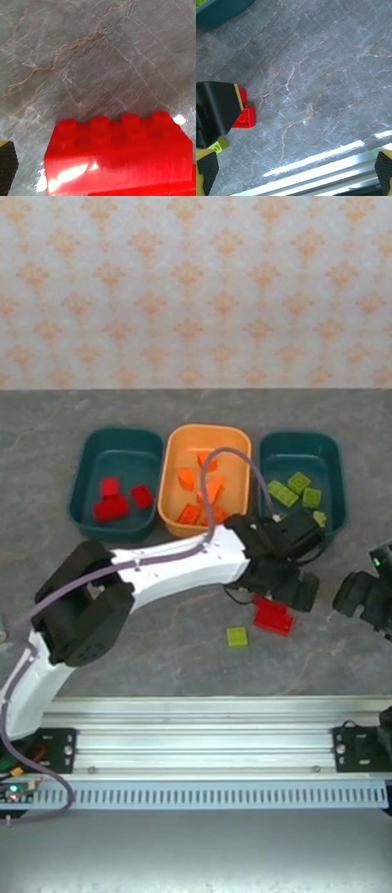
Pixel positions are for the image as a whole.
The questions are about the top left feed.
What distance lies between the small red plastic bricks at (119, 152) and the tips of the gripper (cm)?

0.7 cm

